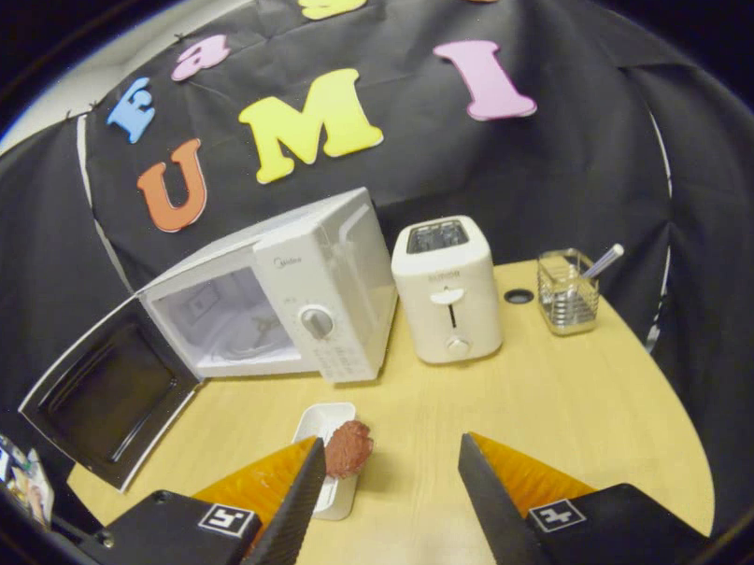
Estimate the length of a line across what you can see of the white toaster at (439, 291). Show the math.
True size ≈ 12.1 cm
Edges: (399, 299), (493, 281)
Size in the image = √((493 − 399)² + (299 − 281)²) = 96 px
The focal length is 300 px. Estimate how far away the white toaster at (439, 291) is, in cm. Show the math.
Distance = focal length × true size / size in the image = 300 × 12.1 / 96 = 37.8 cm
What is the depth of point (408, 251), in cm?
41.0
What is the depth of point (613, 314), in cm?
37.2
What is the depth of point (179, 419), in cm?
46.8
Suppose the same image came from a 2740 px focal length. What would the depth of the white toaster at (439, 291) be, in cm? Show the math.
Distance = focal length × true size / size in the image = 2740 × 12.1 / 96 = 345.4 cm
